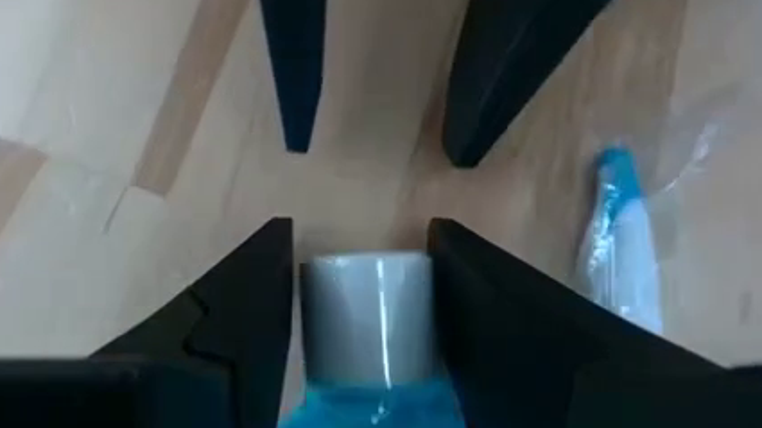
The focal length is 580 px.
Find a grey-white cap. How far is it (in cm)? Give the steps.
Pixel: (368, 291)
Edge pixels: (364, 255), (373, 386)
Apparent size = √((373 - 364)² + (386 - 255)²) = 131 px
Real size ≈ 1.9 cm
Distance from the camera = focal length · real size / apparent size = 580 · 1.9 / 131 = 8.4 cm
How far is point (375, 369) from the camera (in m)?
0.085
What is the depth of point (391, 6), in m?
0.125
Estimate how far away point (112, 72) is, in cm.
12.5
